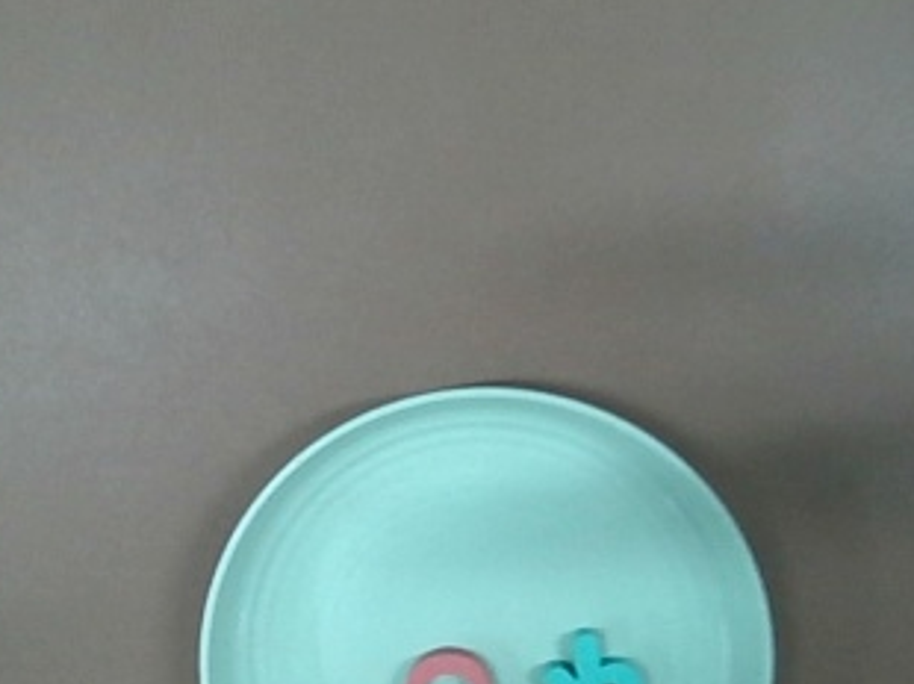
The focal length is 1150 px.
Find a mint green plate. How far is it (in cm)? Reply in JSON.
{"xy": [493, 523], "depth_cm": 41.3}
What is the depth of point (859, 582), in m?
0.418
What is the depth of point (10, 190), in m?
0.403
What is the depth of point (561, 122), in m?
0.396
